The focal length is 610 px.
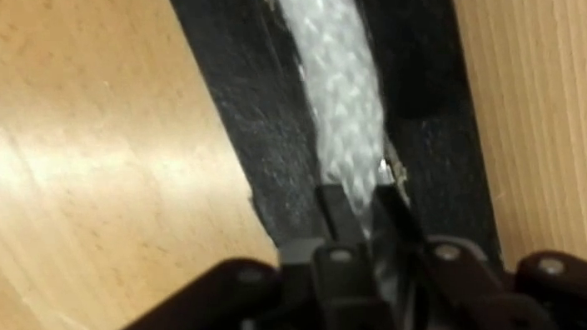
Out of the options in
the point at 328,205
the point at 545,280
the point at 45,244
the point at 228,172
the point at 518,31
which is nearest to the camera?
the point at 545,280

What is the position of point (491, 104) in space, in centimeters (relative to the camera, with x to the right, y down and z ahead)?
(7.2, -2.2, 22.8)

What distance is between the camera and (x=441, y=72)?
0.164m

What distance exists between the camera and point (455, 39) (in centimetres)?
16.0

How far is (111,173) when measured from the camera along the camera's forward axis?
24.7cm

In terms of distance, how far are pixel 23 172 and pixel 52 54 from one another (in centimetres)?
5.5

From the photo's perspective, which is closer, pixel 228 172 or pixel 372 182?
pixel 372 182

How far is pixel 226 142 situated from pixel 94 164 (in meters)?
0.055

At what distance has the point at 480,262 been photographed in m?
0.123

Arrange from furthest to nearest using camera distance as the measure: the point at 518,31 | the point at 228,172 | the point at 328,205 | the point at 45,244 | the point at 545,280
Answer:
the point at 45,244
the point at 228,172
the point at 518,31
the point at 328,205
the point at 545,280

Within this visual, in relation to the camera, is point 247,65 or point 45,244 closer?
point 247,65

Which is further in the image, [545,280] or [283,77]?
[283,77]

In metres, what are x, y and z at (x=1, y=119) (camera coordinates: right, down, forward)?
(-0.114, -0.017, 0.237)

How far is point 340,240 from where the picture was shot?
13.5cm

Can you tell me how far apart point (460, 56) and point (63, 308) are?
21.7 centimetres

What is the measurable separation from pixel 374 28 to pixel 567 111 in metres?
0.107

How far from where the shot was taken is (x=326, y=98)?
15.8cm

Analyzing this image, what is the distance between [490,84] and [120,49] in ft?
0.439

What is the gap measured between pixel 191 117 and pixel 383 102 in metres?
0.092

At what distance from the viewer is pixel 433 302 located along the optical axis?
0.380ft

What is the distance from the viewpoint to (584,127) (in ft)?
0.756

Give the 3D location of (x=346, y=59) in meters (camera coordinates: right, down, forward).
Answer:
(0.013, -0.026, 0.153)

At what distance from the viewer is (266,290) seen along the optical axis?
111mm
